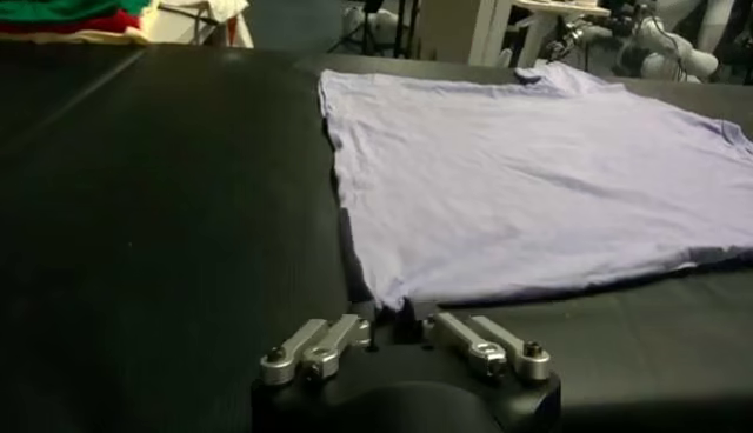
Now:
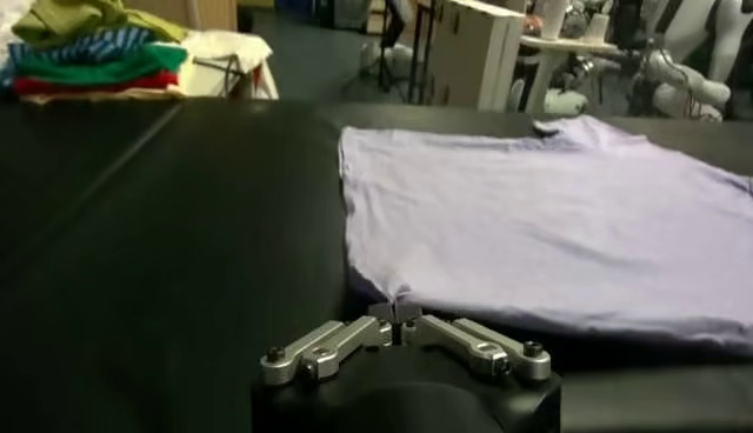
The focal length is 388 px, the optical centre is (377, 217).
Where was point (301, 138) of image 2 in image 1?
[280, 87]
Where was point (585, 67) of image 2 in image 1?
[574, 35]
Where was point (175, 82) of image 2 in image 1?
[136, 26]
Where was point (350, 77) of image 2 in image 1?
[331, 41]
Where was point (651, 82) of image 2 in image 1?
[641, 50]
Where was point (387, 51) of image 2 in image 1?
[371, 16]
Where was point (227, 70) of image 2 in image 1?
[197, 17]
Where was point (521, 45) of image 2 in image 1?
[513, 6]
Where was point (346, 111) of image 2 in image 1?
[327, 61]
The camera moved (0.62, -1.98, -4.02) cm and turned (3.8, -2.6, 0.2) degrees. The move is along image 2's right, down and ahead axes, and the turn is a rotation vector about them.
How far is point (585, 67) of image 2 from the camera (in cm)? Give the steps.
Match in image 1: (574, 35)
Lens distortion: small
Corrected for the turn = (574, 35) rotated by (-3.8, 2.6, -0.2) degrees = (590, 61)
Parallax in y = 61 - 67 = -6 px, too small to triangulate
Depth ≈ 214.0 cm
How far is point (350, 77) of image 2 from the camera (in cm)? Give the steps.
Match in image 1: (331, 41)
Lens distortion: small
Corrected for the turn = (331, 41) rotated by (-3.8, 2.6, -0.2) degrees = (349, 72)
Parallax in y = 72 - 77 = -5 px, too small to triangulate
Depth ≈ 372.8 cm
